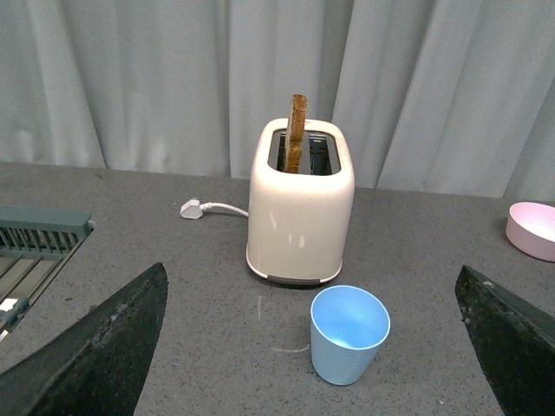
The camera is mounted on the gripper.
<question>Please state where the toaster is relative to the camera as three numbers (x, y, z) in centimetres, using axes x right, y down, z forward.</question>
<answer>[2.6, -0.1, 40.9]</answer>
